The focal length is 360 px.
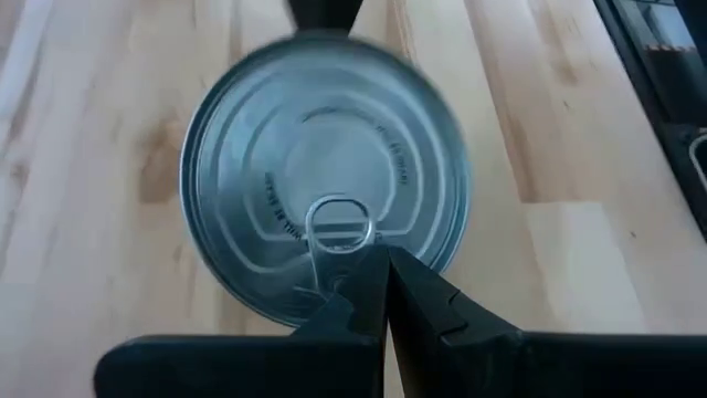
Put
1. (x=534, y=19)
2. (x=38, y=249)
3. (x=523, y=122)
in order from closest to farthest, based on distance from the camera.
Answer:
1. (x=38, y=249)
2. (x=523, y=122)
3. (x=534, y=19)

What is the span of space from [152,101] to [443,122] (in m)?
0.107

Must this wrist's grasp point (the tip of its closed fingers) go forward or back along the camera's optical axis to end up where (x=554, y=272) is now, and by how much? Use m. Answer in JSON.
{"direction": "forward", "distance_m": 0.025}

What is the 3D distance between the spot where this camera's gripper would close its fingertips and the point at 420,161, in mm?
35

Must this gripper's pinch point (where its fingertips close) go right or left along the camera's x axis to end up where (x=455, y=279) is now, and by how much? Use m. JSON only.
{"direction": "right", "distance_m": 0.026}

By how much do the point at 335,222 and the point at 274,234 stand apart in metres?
0.019

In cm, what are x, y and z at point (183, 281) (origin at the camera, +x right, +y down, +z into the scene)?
(-5.5, 2.5, 11.4)

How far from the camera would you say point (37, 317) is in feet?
0.342

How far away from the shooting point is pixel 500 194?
0.468 ft

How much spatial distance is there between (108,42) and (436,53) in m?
0.136

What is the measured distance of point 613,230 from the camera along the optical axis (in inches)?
5.71

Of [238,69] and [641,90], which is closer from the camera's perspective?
[238,69]

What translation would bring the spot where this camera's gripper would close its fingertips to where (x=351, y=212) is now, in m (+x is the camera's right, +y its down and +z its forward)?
(-0.011, -0.016, 0.005)

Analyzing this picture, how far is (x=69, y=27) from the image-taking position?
138mm

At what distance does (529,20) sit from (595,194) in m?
0.094

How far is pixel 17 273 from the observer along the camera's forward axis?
107mm

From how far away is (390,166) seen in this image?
118 mm

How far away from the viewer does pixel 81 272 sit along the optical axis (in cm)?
11.0

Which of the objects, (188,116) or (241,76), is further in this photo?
(188,116)

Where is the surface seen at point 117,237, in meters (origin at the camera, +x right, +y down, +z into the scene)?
(-0.077, 0.011, 0.115)

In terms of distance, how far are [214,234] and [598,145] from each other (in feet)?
0.536

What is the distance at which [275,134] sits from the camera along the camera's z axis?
0.116 m

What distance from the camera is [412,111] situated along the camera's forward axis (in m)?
0.117

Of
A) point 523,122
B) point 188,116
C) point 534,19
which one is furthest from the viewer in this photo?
point 534,19

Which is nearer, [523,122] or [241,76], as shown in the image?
[241,76]

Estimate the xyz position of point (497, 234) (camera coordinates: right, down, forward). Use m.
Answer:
(0.054, 0.013, 0.136)

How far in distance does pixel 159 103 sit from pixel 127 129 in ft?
0.049
